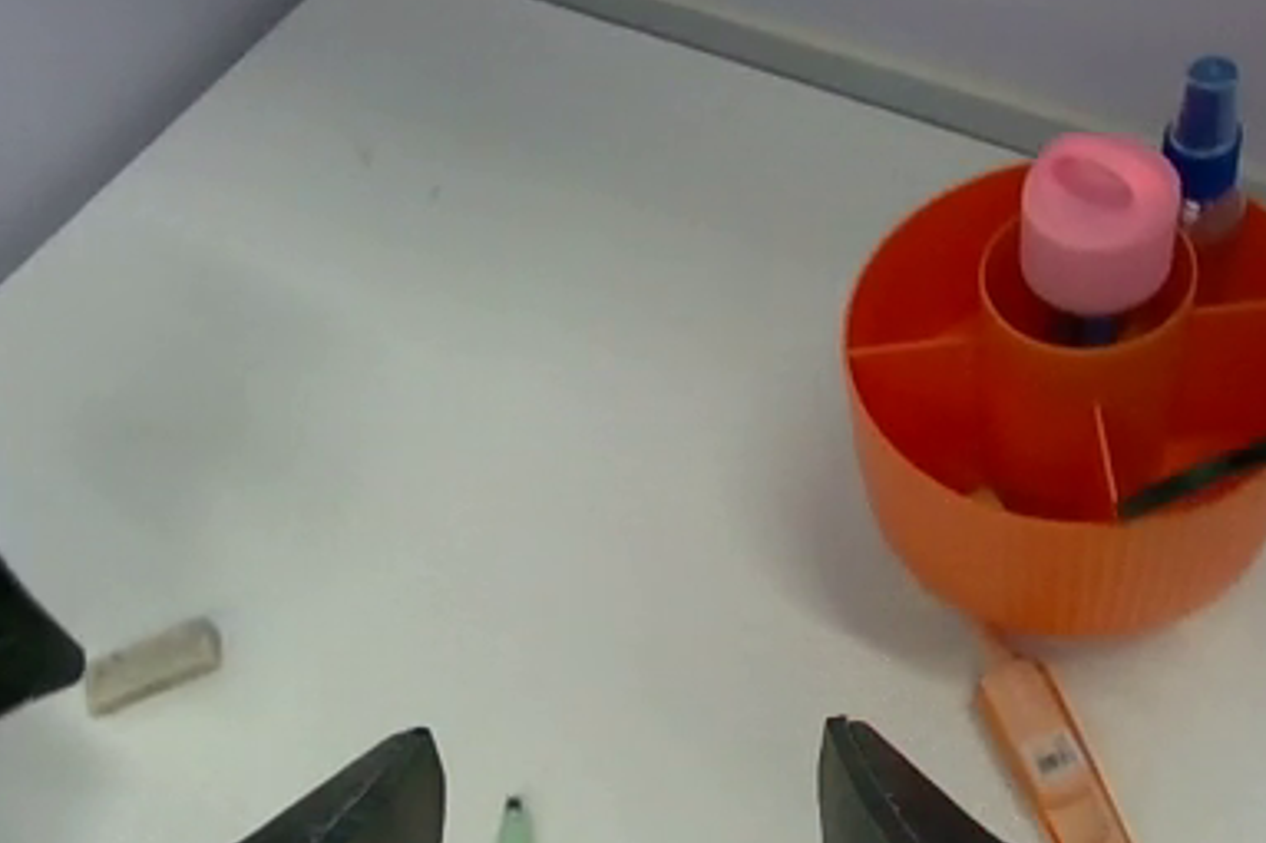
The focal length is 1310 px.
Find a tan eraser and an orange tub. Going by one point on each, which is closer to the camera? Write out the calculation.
Tan eraser: pixel (150, 666), depth ≈ 51.3 cm
Orange tub: pixel (966, 398), depth ≈ 42.2 cm
Depths: 42.2 < 51.3
Closer: orange tub
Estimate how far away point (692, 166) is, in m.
0.605
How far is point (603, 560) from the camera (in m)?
0.505
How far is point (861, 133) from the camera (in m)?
0.594
